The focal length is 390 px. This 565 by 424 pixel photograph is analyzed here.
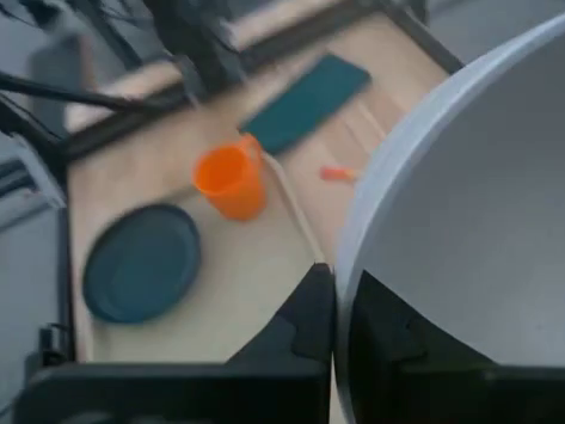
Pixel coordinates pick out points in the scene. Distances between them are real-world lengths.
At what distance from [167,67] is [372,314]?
909 mm

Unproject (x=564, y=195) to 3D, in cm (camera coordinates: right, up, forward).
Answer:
(9.9, 0.6, 13.1)

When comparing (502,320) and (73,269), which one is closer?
(502,320)

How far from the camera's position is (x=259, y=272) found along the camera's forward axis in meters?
0.557

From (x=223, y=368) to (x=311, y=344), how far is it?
0.096ft

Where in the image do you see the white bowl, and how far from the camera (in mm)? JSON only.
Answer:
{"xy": [535, 202], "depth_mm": 131}

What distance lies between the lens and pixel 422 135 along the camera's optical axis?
7.8 centimetres

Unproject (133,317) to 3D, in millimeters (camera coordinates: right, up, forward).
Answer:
(-214, -150, 559)

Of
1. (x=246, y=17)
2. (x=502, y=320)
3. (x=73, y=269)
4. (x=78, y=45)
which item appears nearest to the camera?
(x=502, y=320)

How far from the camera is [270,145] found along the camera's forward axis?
66.5 centimetres

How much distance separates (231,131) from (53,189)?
36.1 centimetres

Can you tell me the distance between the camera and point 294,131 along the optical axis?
66.2 centimetres

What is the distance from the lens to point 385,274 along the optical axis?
121 millimetres

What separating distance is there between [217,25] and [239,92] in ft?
0.411

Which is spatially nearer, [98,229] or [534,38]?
[534,38]

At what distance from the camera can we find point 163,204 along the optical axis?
63.2 centimetres

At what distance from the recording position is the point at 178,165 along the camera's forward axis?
717 mm

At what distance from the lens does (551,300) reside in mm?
140
